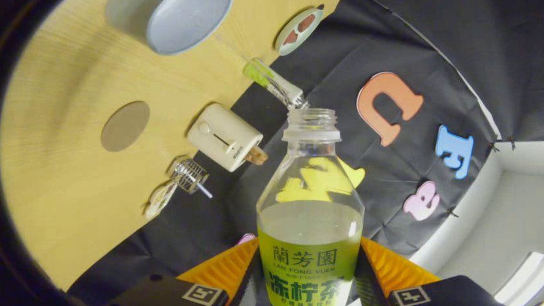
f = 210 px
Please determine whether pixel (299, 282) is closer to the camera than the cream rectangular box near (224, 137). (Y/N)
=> Y
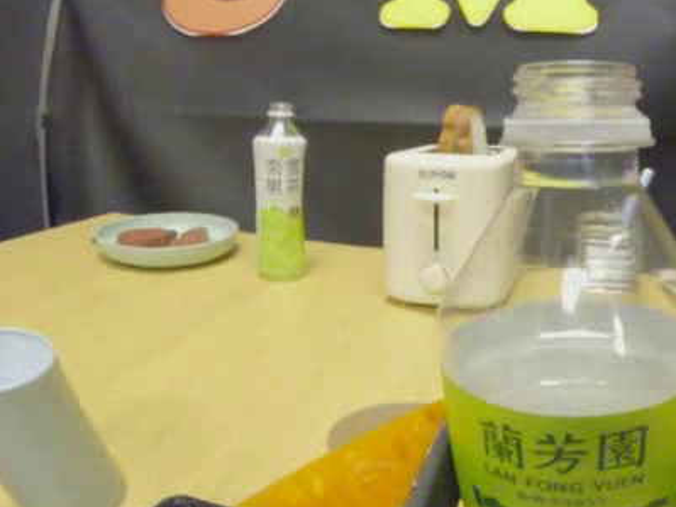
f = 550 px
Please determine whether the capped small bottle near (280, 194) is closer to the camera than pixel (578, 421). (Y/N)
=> N
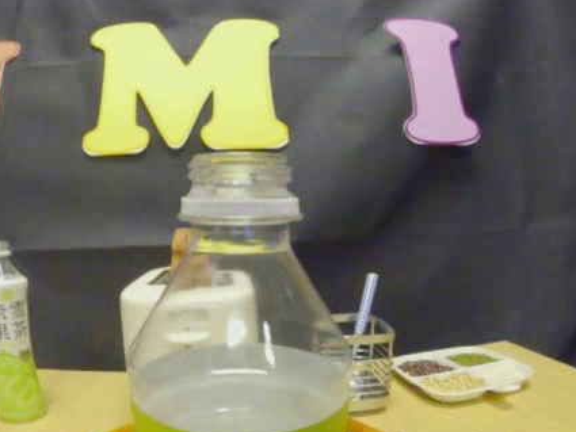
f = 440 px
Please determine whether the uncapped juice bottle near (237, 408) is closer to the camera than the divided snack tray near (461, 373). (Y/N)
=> Y
